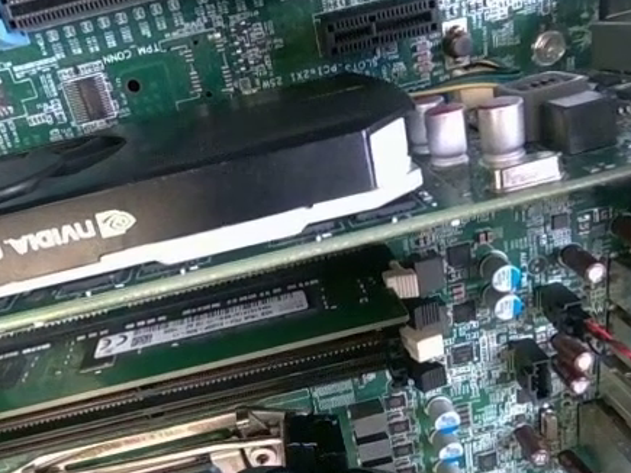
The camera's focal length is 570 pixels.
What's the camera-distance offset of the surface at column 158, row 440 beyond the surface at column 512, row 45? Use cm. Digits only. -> 2.5
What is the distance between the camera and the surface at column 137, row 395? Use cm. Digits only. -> 15.9
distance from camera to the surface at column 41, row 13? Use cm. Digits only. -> 11.2
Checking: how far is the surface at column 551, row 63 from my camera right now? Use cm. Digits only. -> 14.3
